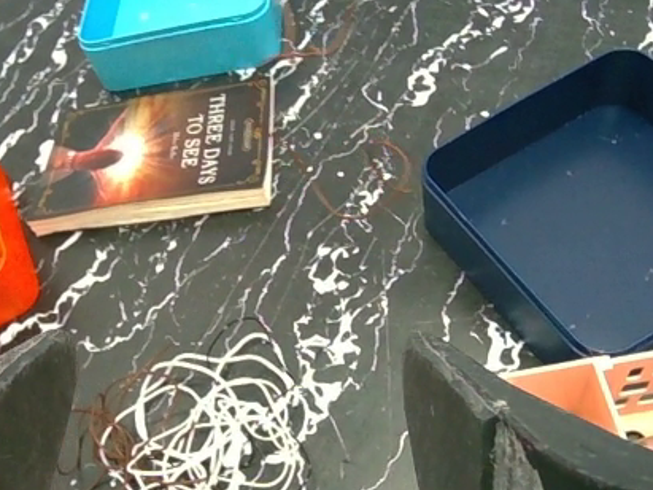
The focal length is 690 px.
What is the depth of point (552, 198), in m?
0.494
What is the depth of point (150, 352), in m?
0.509
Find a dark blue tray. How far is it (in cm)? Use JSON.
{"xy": [626, 213], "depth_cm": 47.4}
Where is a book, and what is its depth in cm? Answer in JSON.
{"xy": [162, 155], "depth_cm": 59.8}
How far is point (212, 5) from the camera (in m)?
0.714
